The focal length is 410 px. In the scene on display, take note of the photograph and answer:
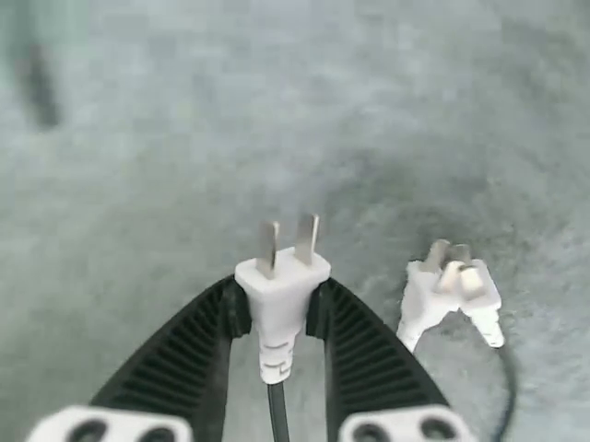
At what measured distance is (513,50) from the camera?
13.8cm

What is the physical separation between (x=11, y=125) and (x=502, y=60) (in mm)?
163

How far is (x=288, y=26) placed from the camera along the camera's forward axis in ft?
0.424

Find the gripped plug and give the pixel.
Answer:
[280,284]

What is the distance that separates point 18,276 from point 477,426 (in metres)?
0.219

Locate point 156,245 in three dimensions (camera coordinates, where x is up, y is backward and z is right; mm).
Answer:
(-9, -156, -56)

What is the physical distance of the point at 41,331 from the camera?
166 millimetres

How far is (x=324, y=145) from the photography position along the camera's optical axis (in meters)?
0.146

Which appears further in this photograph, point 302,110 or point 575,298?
point 575,298

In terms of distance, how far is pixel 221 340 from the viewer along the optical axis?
100 mm

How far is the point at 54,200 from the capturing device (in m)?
0.146

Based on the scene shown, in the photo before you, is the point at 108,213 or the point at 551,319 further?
the point at 551,319

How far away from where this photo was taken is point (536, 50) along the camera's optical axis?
13.9 cm

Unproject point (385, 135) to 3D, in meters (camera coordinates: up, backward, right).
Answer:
(0.030, -0.146, 0.029)

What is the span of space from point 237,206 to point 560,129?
12.0cm

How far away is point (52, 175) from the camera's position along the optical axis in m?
0.143

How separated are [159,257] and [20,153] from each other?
2.25 inches

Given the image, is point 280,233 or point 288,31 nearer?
point 288,31
